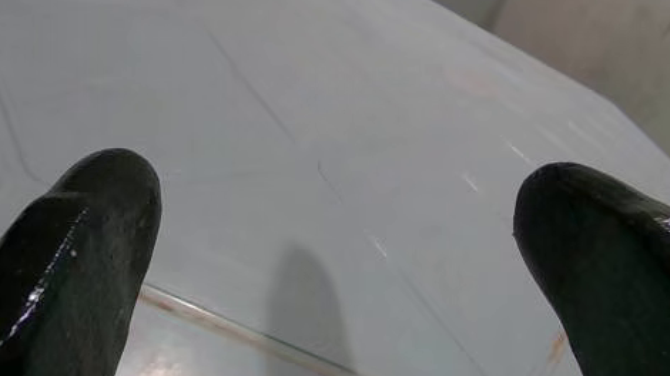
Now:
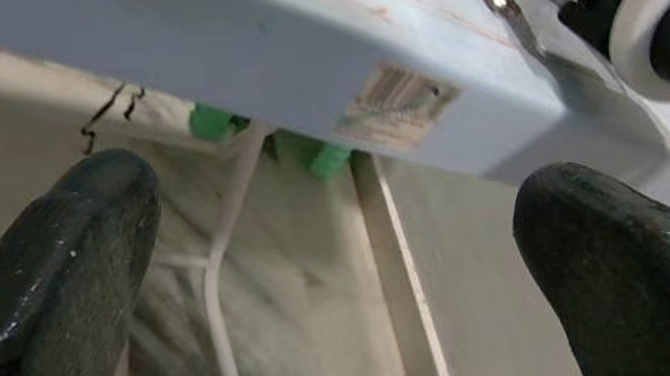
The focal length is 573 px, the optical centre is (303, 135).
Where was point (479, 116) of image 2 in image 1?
out of view
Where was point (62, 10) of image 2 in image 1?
out of view
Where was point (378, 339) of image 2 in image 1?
out of view
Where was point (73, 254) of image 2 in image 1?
on the gripper
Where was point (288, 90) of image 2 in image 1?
out of view
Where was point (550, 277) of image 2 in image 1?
on the gripper
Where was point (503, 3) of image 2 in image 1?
out of view
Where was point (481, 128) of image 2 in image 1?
out of view
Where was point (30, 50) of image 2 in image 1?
out of view
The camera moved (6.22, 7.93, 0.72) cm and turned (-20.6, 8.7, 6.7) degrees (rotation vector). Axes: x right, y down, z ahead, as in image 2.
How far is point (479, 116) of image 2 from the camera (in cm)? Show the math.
Match in image 1: out of view, so can't triangulate
Estimated depth ≈ 20.3 cm
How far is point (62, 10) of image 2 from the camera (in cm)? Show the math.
Match in image 1: out of view, so can't triangulate
Estimated depth ≈ 14.2 cm
